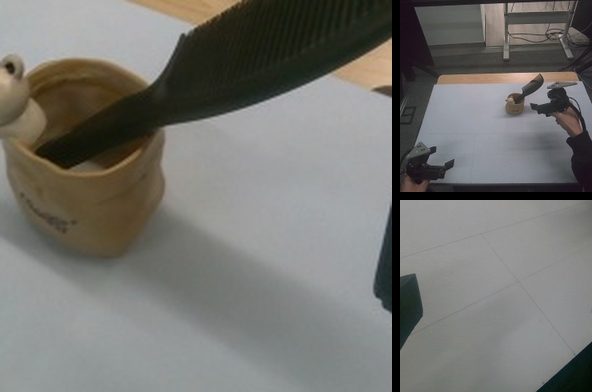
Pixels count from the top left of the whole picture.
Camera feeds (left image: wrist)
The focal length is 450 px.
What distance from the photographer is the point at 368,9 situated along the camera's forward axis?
11.7 centimetres

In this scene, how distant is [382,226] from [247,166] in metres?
0.079

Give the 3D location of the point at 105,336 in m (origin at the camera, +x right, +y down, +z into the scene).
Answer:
(-0.045, 0.069, 0.221)

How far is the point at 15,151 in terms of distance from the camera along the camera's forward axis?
0.617 ft

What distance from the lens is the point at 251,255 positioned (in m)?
0.252

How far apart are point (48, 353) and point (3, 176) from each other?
116mm

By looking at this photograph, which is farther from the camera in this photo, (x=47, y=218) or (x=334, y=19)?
(x=47, y=218)

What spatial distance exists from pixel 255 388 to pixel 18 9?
0.336m

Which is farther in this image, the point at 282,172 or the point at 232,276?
the point at 282,172

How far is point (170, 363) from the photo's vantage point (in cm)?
21.7

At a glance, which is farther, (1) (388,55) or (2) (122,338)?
(1) (388,55)

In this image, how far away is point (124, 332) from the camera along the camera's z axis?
0.731ft

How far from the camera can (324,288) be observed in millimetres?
244

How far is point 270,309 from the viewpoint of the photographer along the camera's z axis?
9.28 inches

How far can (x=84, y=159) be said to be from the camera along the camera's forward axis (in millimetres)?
217

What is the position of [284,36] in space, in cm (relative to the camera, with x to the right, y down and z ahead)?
(2.5, -4.6, 13.5)

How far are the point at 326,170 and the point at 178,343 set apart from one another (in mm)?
136
